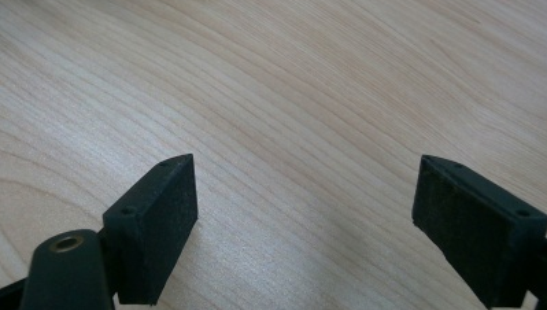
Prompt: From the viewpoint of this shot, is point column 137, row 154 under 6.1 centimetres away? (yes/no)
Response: No.

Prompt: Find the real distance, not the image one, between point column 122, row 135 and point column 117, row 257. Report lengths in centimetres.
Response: Around 7.7 centimetres.

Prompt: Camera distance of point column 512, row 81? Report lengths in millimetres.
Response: Around 201 millimetres.

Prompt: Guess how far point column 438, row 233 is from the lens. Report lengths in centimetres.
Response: Around 8.5 centimetres.

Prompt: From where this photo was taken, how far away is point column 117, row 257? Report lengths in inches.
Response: Around 2.5 inches.

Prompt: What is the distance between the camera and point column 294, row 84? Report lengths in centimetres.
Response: Around 15.9 centimetres.

